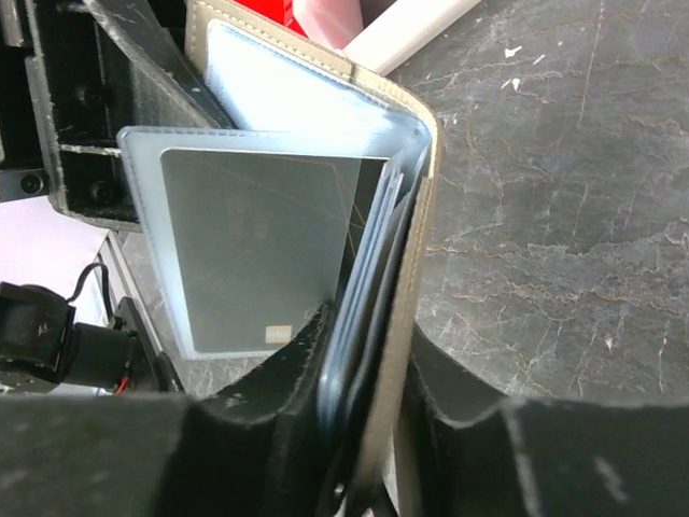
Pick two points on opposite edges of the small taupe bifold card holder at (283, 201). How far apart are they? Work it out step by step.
Actual size ≈ 7.3 cm
Edges: (124, 156), (416, 304)
Apparent size = √((416 − 124)² + (304 − 156)²) = 327 px
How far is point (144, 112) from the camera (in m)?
0.139
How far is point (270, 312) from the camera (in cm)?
14.2
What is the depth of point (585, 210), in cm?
22.0
